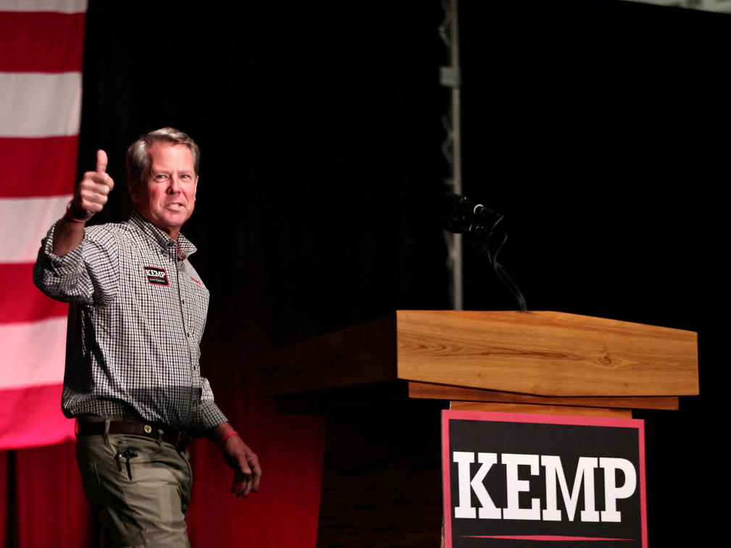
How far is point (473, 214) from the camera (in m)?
9.658
